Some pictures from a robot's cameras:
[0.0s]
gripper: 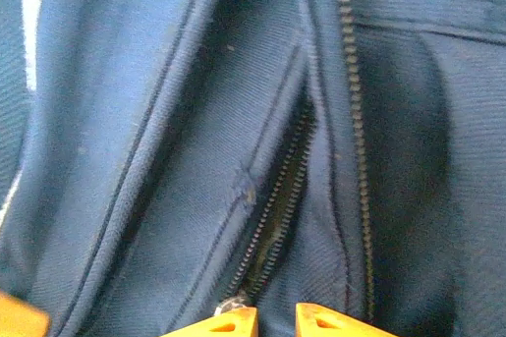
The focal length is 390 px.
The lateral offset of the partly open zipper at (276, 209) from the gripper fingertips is 2 millimeters to the left.
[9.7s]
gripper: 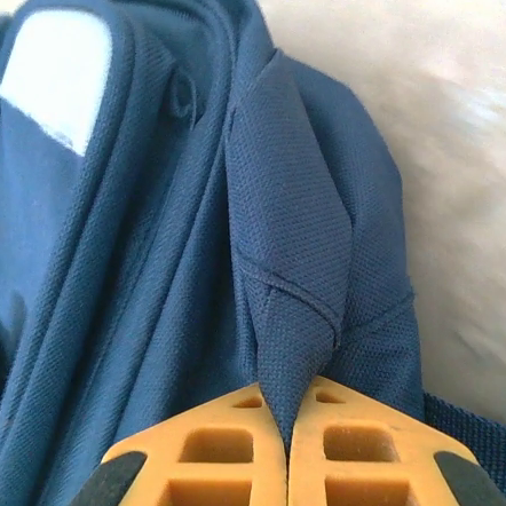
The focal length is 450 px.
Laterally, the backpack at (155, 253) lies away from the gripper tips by 38 millimeters to the left.
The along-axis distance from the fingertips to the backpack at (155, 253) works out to 36 millimeters.
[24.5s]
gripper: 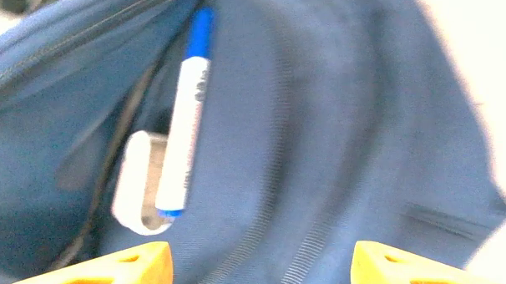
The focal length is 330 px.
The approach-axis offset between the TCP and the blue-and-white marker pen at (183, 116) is 136 millimeters.
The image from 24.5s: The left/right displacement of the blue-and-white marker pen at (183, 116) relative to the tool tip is 56 millimeters to the left.
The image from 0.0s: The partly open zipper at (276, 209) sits 95 millimeters from the camera.
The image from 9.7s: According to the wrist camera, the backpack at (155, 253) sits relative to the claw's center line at 18 millimeters up.
